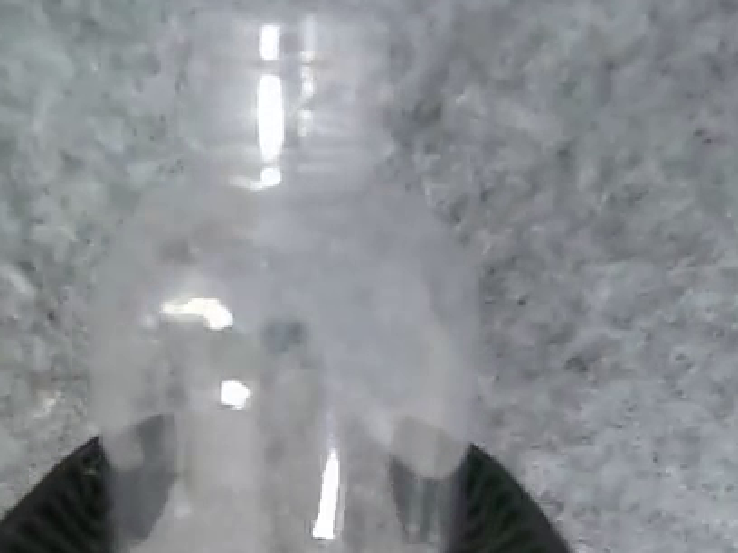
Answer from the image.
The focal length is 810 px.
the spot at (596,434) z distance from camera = 15 centimetres
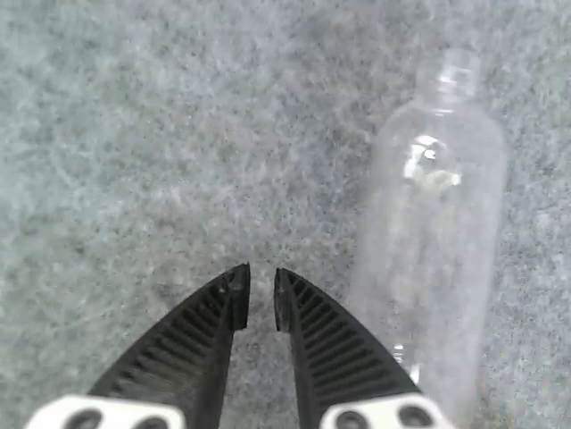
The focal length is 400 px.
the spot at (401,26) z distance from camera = 15 centimetres
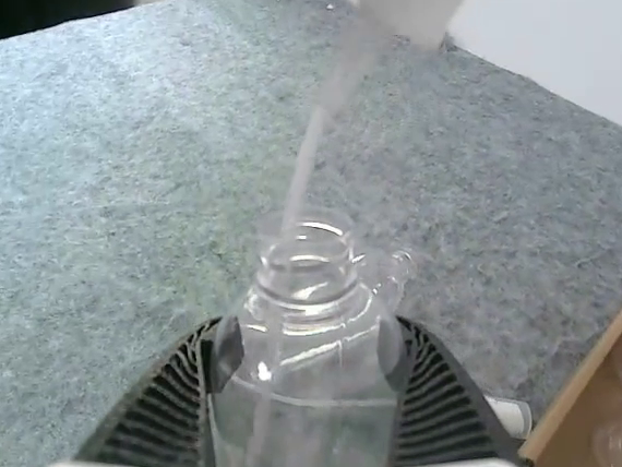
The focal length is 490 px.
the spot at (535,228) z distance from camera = 36 centimetres
